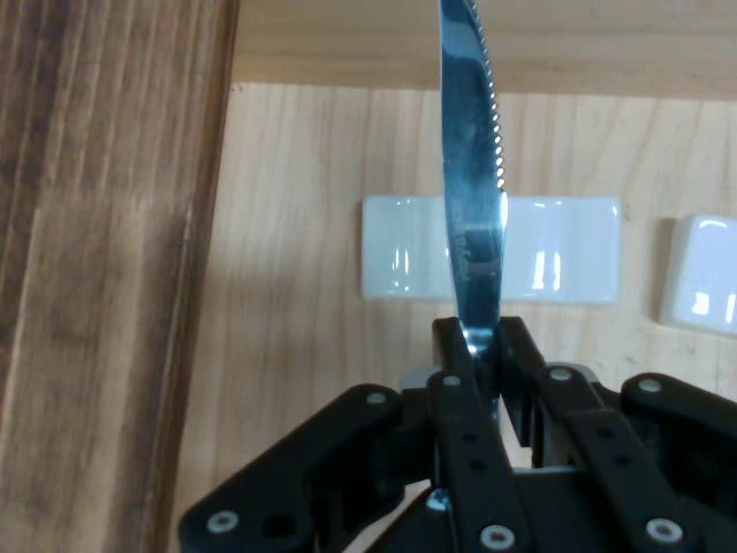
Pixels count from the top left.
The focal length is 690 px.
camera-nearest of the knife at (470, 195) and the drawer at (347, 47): the knife
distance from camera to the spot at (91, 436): 197 millimeters
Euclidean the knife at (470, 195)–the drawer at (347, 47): 123 millimeters
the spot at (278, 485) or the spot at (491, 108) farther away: the spot at (491, 108)
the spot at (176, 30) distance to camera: 211 millimeters
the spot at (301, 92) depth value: 315 millimeters
